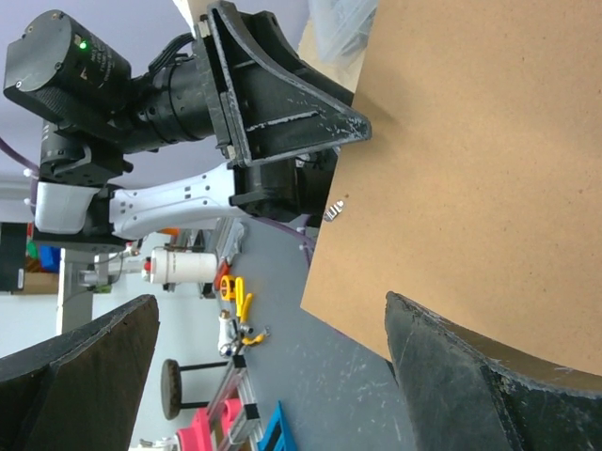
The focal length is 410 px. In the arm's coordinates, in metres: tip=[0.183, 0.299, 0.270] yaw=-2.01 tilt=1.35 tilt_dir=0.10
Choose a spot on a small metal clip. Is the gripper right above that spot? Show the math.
Small metal clip: pixel (335, 209)
Going straight down, the gripper lands at: (576, 302)
Offset right in the image ≈ -0.131 m
Offset up in the image ≈ 0.073 m
Image right, in the arm's axes = (cos(yaw), sin(yaw)) = (cos(-2.01), sin(-2.01)) = (-0.425, -0.905)
Image up, in the arm's axes = (-sin(yaw), cos(yaw)) = (0.905, -0.425)
Move = offset right · image right + offset up · image up = -0.131 · (-0.425, -0.905) + 0.073 · (0.905, -0.425) = (0.122, 0.088) m
New position = tip + move = (0.183, 0.299) + (0.122, 0.088) = (0.305, 0.387) m
Distance to move = √(0.122² + 0.088²) = 0.150 m
Lined up (within 0.02 m)? 0.150 ≥ 0.02, so no
